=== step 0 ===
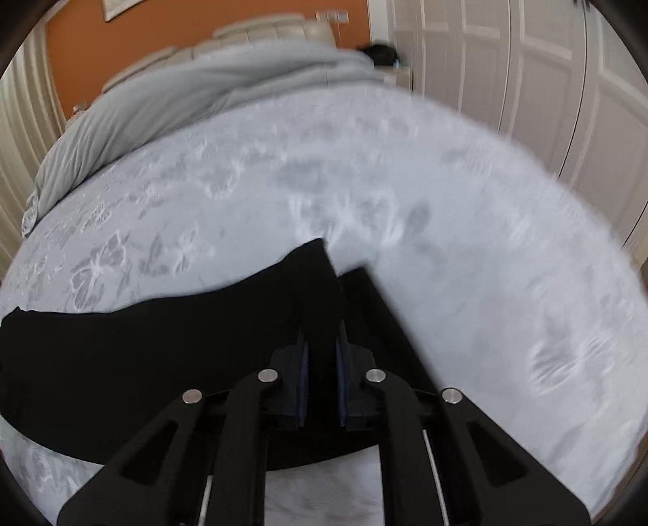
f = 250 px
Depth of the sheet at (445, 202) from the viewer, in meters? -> Approximately 0.245 metres.
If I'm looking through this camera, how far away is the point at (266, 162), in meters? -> 0.348 metres, roughly.
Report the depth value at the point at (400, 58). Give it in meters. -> About 1.371 metres.
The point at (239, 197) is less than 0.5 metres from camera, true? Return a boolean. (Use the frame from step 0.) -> True
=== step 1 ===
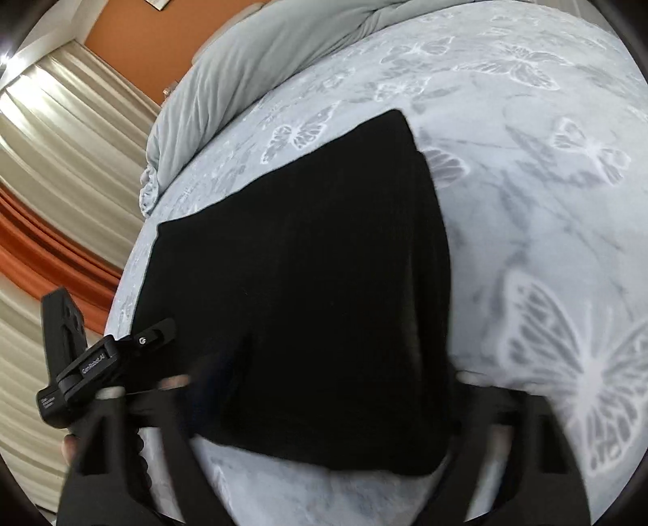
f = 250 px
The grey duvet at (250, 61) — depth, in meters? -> It's roughly 0.517 metres from the lens.
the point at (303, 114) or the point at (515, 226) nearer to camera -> It's the point at (515, 226).
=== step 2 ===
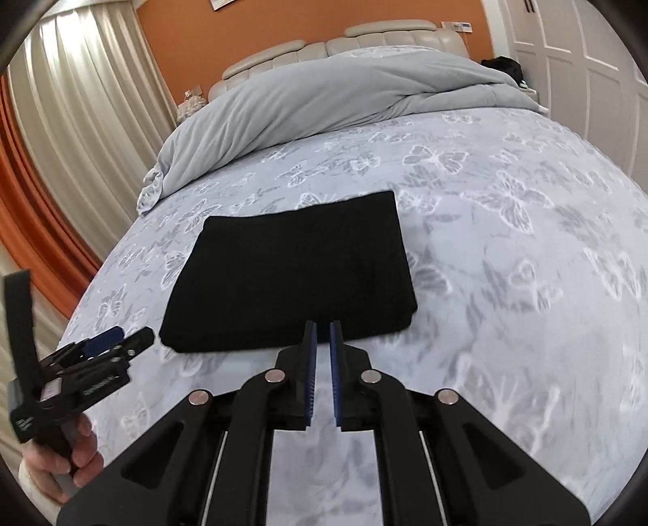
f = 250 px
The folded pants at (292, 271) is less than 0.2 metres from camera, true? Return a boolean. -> False
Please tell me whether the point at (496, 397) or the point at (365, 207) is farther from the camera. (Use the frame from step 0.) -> the point at (365, 207)
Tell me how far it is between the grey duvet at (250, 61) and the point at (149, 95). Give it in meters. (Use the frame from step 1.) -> approx 1.936 metres
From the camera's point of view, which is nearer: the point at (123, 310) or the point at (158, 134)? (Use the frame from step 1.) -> The point at (123, 310) is closer.
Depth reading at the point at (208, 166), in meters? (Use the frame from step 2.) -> Maybe 0.793 metres.
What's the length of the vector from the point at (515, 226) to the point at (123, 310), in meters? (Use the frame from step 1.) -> They're about 0.741 metres apart.
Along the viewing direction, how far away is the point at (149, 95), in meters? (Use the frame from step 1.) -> Depth: 1.476 metres.
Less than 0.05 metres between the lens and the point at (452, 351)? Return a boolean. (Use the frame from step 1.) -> False
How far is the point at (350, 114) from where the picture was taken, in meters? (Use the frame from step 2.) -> The point at (350, 114) sits about 0.690 metres away.
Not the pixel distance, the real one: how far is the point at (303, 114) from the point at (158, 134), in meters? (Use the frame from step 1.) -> I'd say 0.736 metres.
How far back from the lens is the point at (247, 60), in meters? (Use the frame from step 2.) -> It's 1.281 metres away.
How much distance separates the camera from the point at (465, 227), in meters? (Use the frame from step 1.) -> 0.120 metres from the camera.
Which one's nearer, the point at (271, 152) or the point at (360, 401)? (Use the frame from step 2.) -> The point at (360, 401), it seems.
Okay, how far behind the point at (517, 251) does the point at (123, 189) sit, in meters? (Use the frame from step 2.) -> 1.025 metres more distance.
